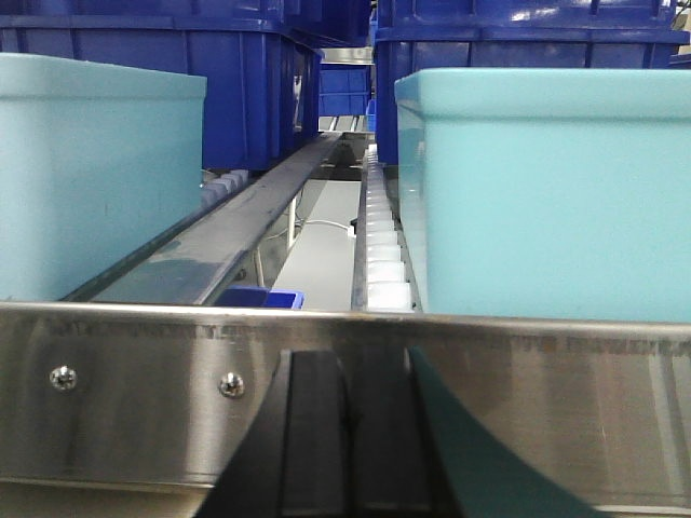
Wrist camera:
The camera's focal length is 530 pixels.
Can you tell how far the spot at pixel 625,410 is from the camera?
About 0.204 m.

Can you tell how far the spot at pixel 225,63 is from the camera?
About 0.604 m.

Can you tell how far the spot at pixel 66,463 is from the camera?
About 0.208 m.

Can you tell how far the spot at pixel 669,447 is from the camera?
About 0.203 m.

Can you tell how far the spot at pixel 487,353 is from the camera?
About 0.207 m.

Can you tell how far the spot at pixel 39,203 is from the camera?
About 0.246 m.

